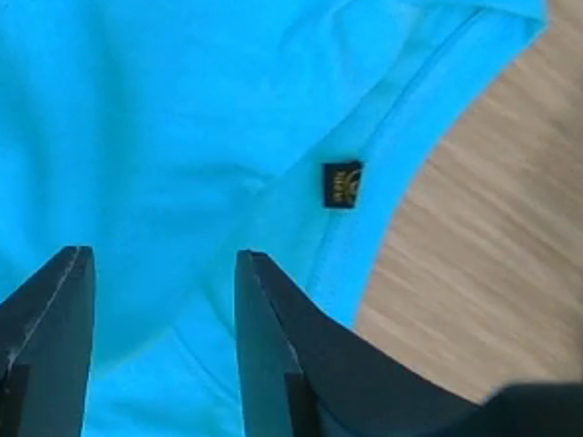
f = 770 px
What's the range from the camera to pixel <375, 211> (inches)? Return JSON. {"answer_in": 11.3}
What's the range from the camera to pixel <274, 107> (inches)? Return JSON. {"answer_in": 10.5}
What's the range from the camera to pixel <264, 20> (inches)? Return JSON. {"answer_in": 10.2}
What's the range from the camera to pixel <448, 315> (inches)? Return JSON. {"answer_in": 12.2}
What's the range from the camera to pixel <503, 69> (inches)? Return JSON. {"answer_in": 11.9}
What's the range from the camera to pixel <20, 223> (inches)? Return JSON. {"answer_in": 9.4}
